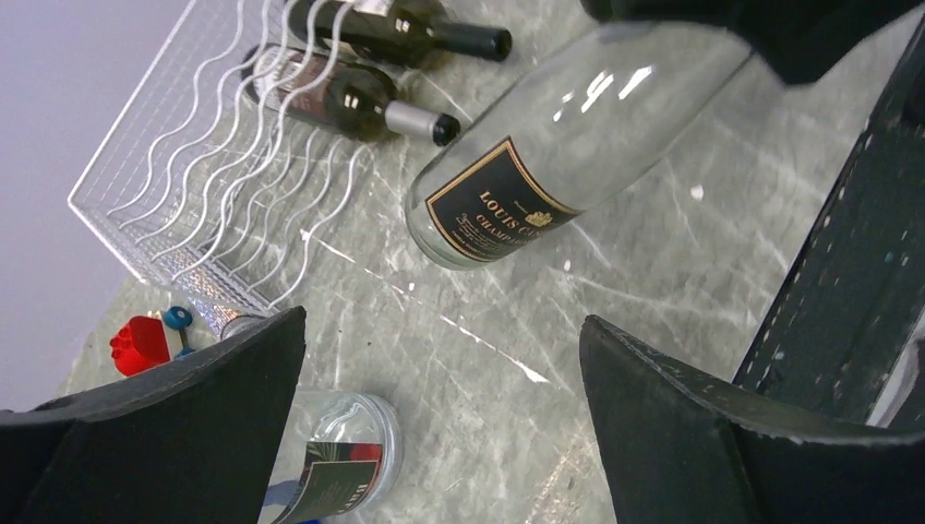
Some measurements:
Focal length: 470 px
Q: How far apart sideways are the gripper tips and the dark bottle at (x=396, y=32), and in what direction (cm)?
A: Left 6.0 cm
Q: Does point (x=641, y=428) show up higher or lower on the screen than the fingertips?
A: Lower
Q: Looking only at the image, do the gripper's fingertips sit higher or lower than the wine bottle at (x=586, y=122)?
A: Lower
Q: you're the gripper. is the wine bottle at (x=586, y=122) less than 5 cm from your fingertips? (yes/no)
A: No
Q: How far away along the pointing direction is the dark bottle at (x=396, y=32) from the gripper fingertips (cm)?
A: ~37.5 cm
